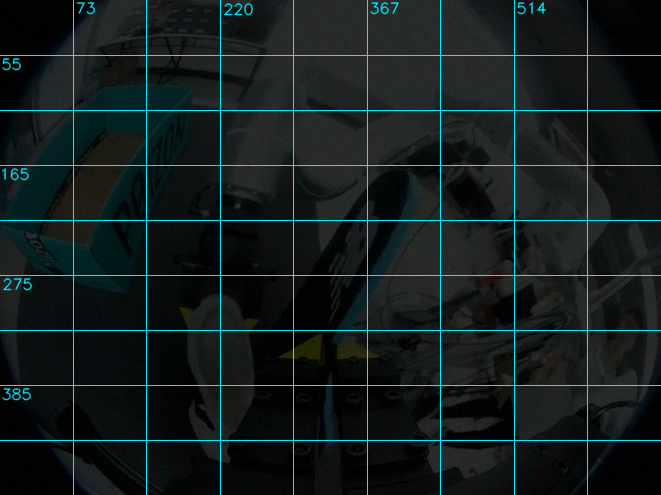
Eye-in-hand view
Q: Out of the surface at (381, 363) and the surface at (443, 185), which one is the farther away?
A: The surface at (443, 185).
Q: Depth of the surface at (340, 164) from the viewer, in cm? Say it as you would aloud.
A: Thirty centimetres.
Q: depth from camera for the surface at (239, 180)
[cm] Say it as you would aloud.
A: Twenty-three centimetres.
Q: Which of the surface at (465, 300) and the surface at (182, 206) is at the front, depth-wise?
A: The surface at (182, 206).
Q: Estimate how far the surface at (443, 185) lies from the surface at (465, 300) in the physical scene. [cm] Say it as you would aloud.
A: Three hundred five centimetres.
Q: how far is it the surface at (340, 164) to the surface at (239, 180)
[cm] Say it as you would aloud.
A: Fourteen centimetres.
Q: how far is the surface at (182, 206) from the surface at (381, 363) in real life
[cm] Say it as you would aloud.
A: Forty-four centimetres.
